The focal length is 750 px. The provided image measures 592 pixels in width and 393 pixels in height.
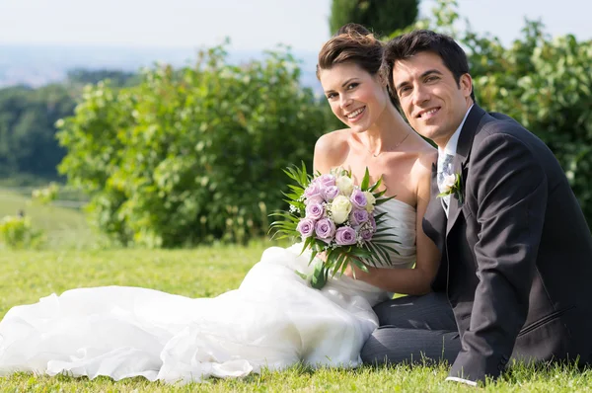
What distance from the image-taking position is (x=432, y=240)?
416 centimetres

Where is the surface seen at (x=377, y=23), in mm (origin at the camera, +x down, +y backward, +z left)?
(-2689, -11633, -1264)

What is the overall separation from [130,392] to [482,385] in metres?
1.68

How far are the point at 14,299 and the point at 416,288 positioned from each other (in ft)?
12.0

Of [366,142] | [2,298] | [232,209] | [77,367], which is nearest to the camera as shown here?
[77,367]

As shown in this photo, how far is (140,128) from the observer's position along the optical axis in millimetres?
10328

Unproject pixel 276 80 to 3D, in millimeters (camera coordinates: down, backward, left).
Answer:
(-1603, -10359, 266)

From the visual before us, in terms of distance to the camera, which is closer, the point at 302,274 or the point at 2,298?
the point at 302,274

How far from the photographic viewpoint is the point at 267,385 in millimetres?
3713

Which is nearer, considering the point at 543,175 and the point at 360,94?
the point at 543,175

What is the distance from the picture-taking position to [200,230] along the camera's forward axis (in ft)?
34.0

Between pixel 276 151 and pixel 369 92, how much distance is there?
582 centimetres

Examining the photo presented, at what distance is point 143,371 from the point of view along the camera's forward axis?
4004mm

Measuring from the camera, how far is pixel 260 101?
1021cm

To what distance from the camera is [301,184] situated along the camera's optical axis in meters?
4.49

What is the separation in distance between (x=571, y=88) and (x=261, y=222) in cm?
417

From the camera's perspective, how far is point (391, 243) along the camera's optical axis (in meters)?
4.40

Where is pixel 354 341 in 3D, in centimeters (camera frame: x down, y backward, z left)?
(80, -416, -33)

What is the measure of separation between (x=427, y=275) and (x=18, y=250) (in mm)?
7946

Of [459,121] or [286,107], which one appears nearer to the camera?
[459,121]

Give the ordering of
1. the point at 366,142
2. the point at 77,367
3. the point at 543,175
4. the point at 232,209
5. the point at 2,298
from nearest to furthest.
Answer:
the point at 543,175 < the point at 77,367 < the point at 366,142 < the point at 2,298 < the point at 232,209

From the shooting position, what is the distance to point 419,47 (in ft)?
11.8

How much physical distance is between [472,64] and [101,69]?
29552 millimetres
